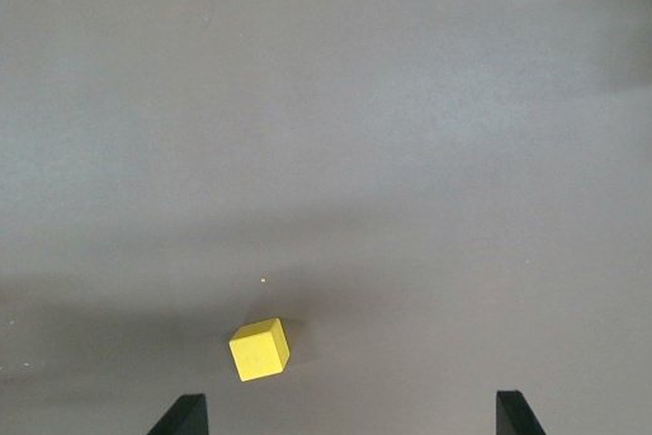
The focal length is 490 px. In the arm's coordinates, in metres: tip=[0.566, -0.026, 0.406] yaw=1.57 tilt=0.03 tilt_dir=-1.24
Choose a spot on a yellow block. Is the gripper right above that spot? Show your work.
Yellow block: at (259, 346)
Going straight down, the gripper lands at: (383, 230)
Error right in the picture ≈ -0.135 m
Error up in the picture ≈ -0.119 m
Picture right, in the arm's axes = (cos(yaw), sin(yaw)) = (cos(1.57), sin(1.57)) = (0.001, 1.000)
Picture up, in the arm's axes = (-sin(yaw), cos(yaw)) = (-1.000, 0.001)
Move = error right * picture right + error up * picture up = -0.135 * (0.001, 1.000) + (-0.119) * (-1.000, 0.001) = (0.119, -0.135) m
New position = tip + move = (0.566, -0.026) + (0.119, -0.135) = (0.685, -0.161) m
Distance to move = sqrt(0.119^2 + (-0.135)^2) = 0.180 m
Lined up (within 0.02 m)? 0.180 >= 0.02, so no
